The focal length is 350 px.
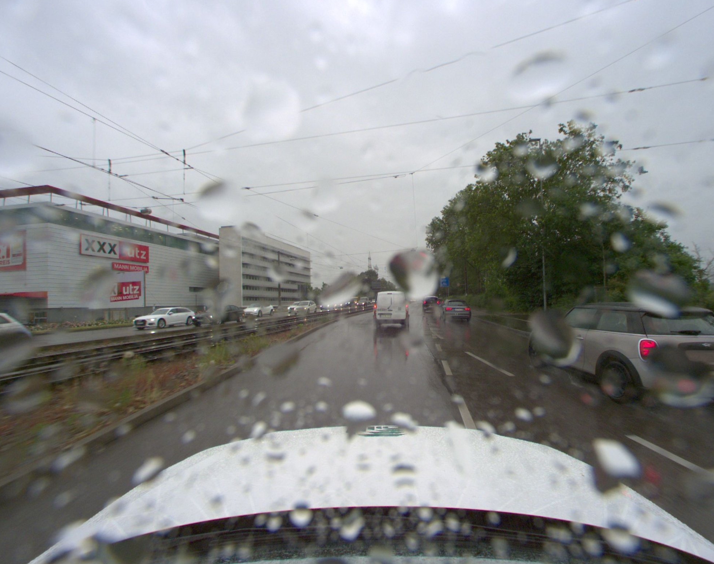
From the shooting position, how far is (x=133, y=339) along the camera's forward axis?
17110 mm

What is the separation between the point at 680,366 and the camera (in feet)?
13.3

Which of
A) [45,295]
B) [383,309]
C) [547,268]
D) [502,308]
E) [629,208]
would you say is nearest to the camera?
[383,309]

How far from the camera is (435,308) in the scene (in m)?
33.2

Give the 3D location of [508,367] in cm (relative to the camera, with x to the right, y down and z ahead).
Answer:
(328, 181, 738)

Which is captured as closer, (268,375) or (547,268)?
(268,375)

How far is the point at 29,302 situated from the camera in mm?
73707

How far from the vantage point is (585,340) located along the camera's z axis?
221 inches

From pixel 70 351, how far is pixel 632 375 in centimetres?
1743

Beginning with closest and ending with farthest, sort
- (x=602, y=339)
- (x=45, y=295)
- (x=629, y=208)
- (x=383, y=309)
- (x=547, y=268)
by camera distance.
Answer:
1. (x=602, y=339)
2. (x=383, y=309)
3. (x=629, y=208)
4. (x=547, y=268)
5. (x=45, y=295)

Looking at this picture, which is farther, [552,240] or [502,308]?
[502,308]

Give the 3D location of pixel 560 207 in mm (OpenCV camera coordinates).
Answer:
(11954, -4304, 20183)

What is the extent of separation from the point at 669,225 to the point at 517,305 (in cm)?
1078

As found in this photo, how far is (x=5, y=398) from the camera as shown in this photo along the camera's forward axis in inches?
267

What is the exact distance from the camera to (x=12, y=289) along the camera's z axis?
246 feet

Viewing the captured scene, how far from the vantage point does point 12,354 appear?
12.6m

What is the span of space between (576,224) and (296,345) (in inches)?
668

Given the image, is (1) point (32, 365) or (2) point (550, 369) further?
(1) point (32, 365)

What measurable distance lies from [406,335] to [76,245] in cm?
8946

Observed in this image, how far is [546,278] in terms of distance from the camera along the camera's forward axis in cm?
2223

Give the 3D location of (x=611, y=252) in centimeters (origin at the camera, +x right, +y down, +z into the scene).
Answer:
(1428, -165, 1915)

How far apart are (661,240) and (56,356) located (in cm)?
3275

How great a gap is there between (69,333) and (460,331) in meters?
29.9
